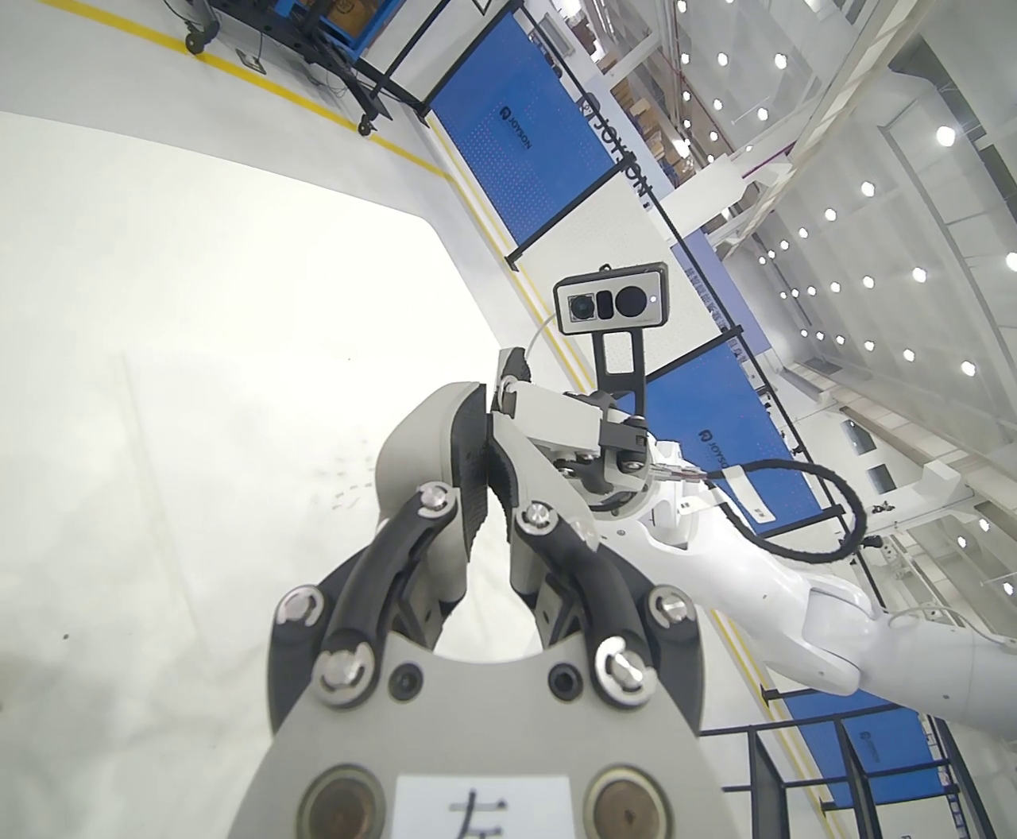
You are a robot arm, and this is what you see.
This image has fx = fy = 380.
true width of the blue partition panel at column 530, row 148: 34.2 inches
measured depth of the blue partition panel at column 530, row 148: 108.6 inches
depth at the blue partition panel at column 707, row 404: 105.5 inches
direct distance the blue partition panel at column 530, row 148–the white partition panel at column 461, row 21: 37.7 inches
